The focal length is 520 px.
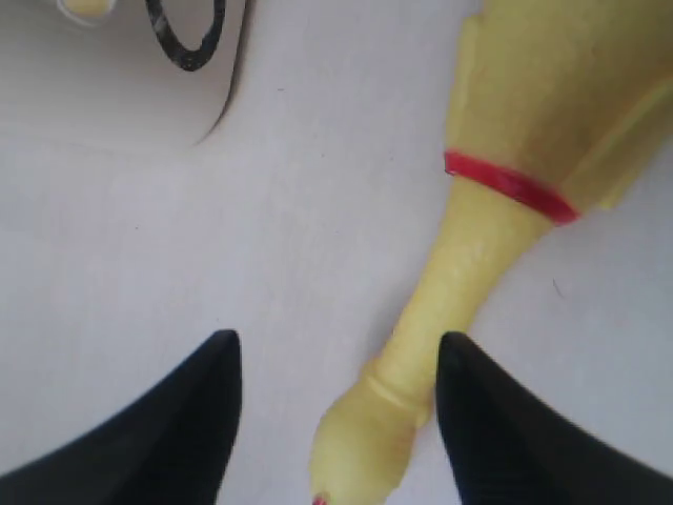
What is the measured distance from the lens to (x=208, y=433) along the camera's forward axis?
0.094 m

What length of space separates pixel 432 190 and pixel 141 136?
149 millimetres

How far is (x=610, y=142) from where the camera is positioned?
154 mm

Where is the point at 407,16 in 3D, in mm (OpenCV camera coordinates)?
(34, -101, 247)

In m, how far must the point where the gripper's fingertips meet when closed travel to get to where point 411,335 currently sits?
0.071

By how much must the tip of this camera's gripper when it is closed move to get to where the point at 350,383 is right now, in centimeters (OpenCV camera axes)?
(0.5, 4.0, 12.1)

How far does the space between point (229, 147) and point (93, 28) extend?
9.5cm

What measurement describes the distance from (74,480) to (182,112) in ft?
0.729

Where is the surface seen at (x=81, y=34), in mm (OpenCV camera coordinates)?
(-95, -73, 196)

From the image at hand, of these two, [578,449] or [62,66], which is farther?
[62,66]

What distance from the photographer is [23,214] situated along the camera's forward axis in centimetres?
34.7

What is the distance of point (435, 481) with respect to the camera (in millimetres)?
221

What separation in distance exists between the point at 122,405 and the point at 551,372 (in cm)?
22.9

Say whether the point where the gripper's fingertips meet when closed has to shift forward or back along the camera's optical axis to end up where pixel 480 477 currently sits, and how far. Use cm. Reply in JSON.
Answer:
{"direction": "back", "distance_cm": 3.0}

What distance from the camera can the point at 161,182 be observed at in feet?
0.983

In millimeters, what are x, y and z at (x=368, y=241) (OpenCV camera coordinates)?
(16, 6, 244)

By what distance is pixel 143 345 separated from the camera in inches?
11.57

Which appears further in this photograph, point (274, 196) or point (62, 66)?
point (274, 196)

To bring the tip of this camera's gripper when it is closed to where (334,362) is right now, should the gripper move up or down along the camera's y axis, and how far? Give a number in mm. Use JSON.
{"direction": "down", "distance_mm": 31}

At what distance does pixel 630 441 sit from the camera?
19.5 centimetres

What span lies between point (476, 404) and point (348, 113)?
0.187 metres

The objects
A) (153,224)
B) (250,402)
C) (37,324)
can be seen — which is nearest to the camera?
(250,402)

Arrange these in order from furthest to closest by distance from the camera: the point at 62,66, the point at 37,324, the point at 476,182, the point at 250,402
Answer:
the point at 37,324 > the point at 250,402 > the point at 62,66 > the point at 476,182

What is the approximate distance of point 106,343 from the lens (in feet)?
1.003

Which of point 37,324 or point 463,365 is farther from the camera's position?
point 37,324

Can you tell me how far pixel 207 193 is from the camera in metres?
0.286
